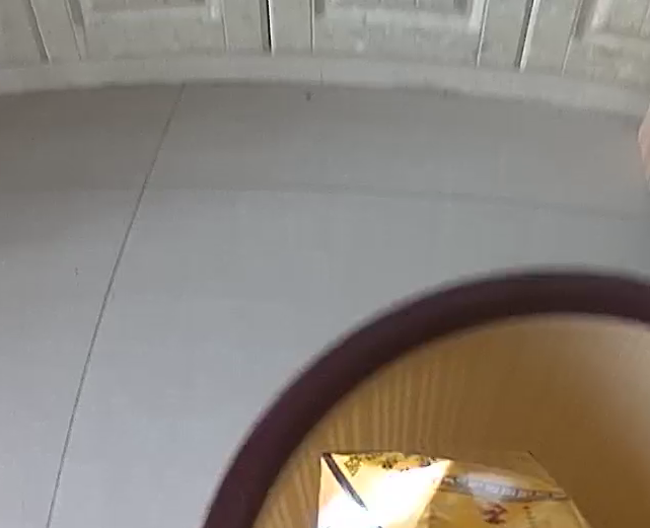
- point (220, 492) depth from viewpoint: 21.4 cm.
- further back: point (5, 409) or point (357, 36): Point (357, 36).
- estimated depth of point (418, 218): 96.9 cm.
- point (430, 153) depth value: 104.5 cm.
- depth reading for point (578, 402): 29.5 cm.
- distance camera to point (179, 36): 109.0 cm.
